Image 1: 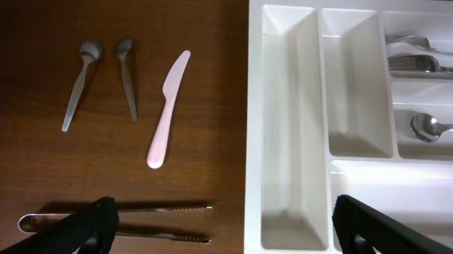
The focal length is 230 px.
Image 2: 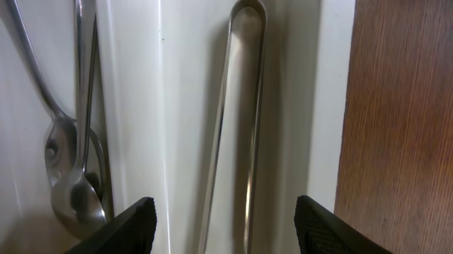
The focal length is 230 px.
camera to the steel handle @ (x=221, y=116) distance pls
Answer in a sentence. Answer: In camera coordinates, the steel handle @ (x=221, y=116) has a depth of 15.8 centimeters.
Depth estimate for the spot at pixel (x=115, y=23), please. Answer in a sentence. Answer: The range from the camera to the spot at pixel (x=115, y=23) is 11.7 centimeters.
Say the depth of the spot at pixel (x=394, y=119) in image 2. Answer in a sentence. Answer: The spot at pixel (x=394, y=119) in image 2 is at a depth of 16.4 centimeters.
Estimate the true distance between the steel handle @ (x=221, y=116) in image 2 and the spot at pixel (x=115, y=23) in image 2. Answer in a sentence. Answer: The estimated distance from the spot at pixel (x=115, y=23) in image 2 to the steel handle @ (x=221, y=116) in image 2 is 8.1 centimeters.
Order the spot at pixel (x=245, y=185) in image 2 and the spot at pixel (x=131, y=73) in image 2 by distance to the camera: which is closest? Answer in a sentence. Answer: In the comparison between the spot at pixel (x=245, y=185) in image 2 and the spot at pixel (x=131, y=73) in image 2, the closer to the camera is the spot at pixel (x=131, y=73) in image 2.
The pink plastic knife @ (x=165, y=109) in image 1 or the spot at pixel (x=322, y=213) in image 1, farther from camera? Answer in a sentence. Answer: Comparing the spot at pixel (x=322, y=213) in image 1 and the pink plastic knife @ (x=165, y=109) in image 1, the more distant object is the pink plastic knife @ (x=165, y=109) in image 1.
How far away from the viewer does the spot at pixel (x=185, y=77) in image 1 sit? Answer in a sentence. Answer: Seen from the camera, the spot at pixel (x=185, y=77) in image 1 lies at a depth of 32.8 centimeters.
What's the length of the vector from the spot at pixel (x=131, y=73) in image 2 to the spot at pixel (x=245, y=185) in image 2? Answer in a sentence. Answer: The spot at pixel (x=245, y=185) in image 2 lies at a distance from the spot at pixel (x=131, y=73) in image 2 of about 10.8 centimeters.
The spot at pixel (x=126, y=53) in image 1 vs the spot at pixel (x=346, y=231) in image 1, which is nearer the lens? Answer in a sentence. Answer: Of the spot at pixel (x=126, y=53) in image 1 and the spot at pixel (x=346, y=231) in image 1, the one in front from the camera's view is the spot at pixel (x=346, y=231) in image 1.
